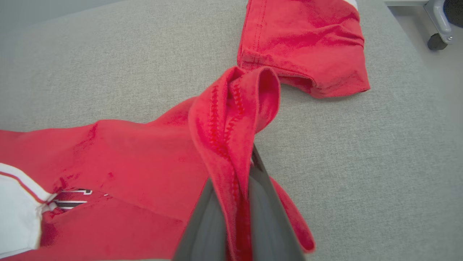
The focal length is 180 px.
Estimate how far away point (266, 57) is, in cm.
18.2
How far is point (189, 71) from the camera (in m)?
0.244
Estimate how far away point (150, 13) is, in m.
0.302
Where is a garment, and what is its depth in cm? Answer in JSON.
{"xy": [302, 38], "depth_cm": 20.9}
